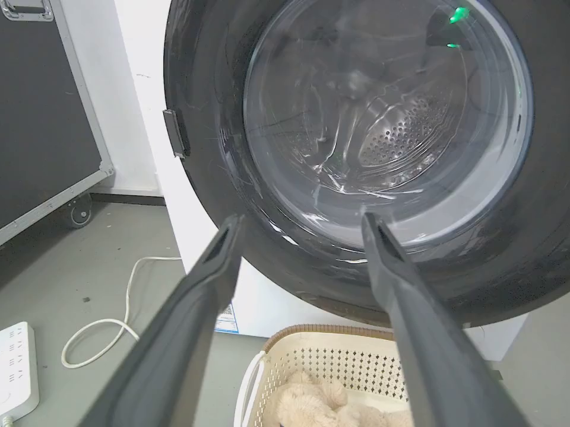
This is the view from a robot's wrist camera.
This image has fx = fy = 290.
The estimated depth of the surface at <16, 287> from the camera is 87 centimeters.
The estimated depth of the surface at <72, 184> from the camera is 102 centimeters.
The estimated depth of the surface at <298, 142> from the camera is 42 centimeters.
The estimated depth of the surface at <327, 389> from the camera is 45 centimeters.
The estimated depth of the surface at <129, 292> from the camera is 81 centimeters.
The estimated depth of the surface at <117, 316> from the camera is 74 centimeters.
